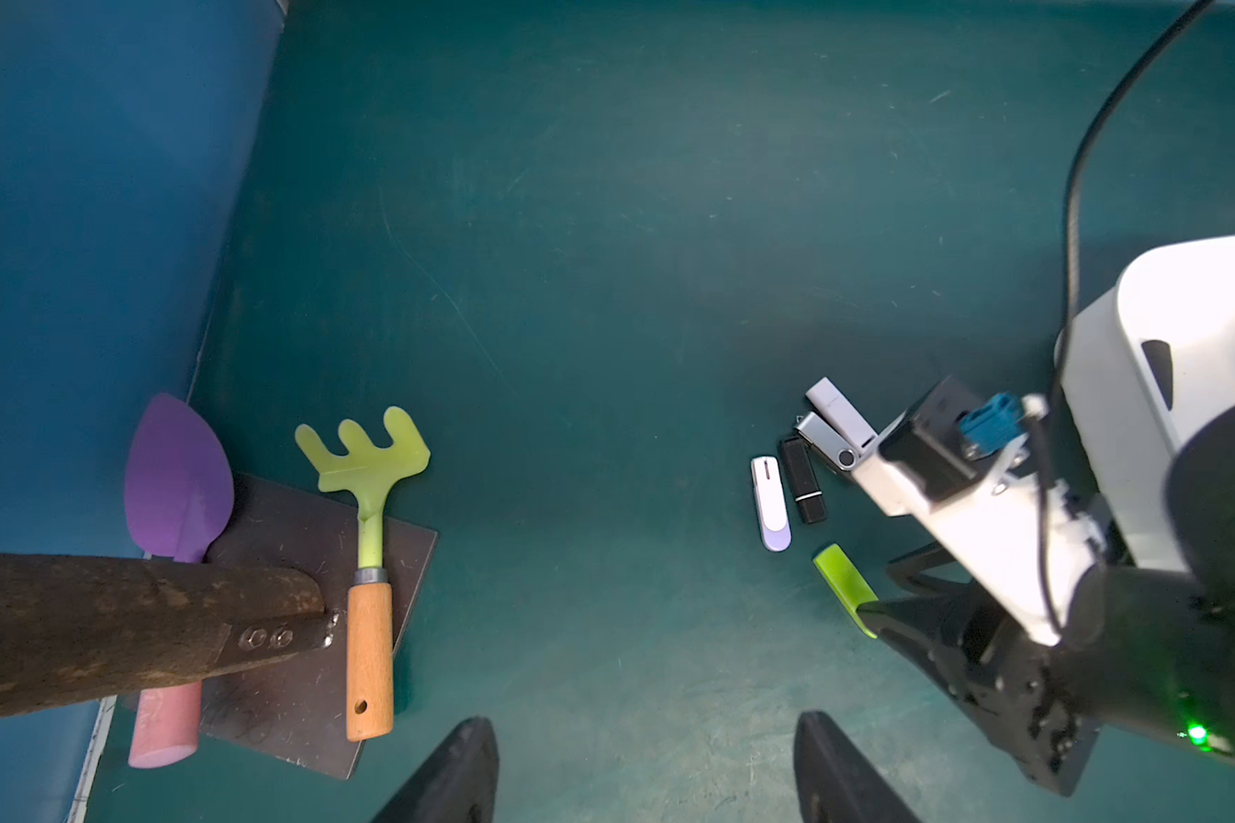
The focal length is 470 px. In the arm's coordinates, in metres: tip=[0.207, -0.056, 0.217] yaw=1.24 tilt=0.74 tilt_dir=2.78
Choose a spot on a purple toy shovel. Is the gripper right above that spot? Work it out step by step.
Purple toy shovel: pixel (176, 474)
Going straight down, the gripper lands at: (639, 616)
Offset right in the image ≈ -0.296 m
Offset up in the image ≈ 0.081 m
Image right, in the arm's axes = (cos(yaw), sin(yaw)) = (cos(1.24), sin(1.24)) = (0.325, 0.946)
Image up, in the arm's axes = (-sin(yaw), cos(yaw)) = (-0.946, 0.325)
Move = offset right × image right + offset up × image up = -0.296 × (0.325, 0.946) + 0.081 × (-0.946, 0.325) = (-0.173, -0.254) m
Target = tip + move = (0.207, -0.056) + (-0.173, -0.254) = (0.034, -0.310) m
Length of the move = √((-0.173)² + (-0.254)²) = 0.307 m
Lined up (within 0.02 m)? 0.307 ≥ 0.02, so no
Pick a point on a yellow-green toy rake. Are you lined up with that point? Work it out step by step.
Yellow-green toy rake: pixel (364, 465)
Going straight down, the gripper lands at: (639, 616)
Offset right in the image ≈ -0.179 m
Offset up in the image ≈ 0.088 m
Image right, in the arm's axes = (cos(yaw), sin(yaw)) = (cos(1.24), sin(1.24)) = (0.325, 0.946)
Image up, in the arm's axes = (-sin(yaw), cos(yaw)) = (-0.946, 0.325)
Move = offset right × image right + offset up × image up = -0.179 × (0.325, 0.946) + 0.088 × (-0.946, 0.325) = (-0.141, -0.141) m
Target = tip + move = (0.207, -0.056) + (-0.141, -0.141) = (0.066, -0.197) m
Length of the move = √((-0.141)² + (-0.141)²) = 0.199 m
Lined up (within 0.02 m)? 0.199 ≥ 0.02, so no
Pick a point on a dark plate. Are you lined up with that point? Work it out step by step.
Dark plate: pixel (289, 698)
Going straight down, the gripper lands at: (639, 616)
Offset right in the image ≈ -0.208 m
Offset up in the image ≈ -0.043 m
Image right, in the arm's axes = (cos(yaw), sin(yaw)) = (cos(1.24), sin(1.24)) = (0.325, 0.946)
Image up, in the arm's axes = (-sin(yaw), cos(yaw)) = (-0.946, 0.325)
Move = offset right × image right + offset up × image up = -0.208 × (0.325, 0.946) + (-0.043) × (-0.946, 0.325) = (-0.027, -0.211) m
Target = tip + move = (0.207, -0.056) + (-0.027, -0.211) = (0.180, -0.267) m
Length of the move = √((-0.027)² + (-0.211)²) = 0.213 m
Lined up (within 0.02 m)? 0.213 ≥ 0.02, so no
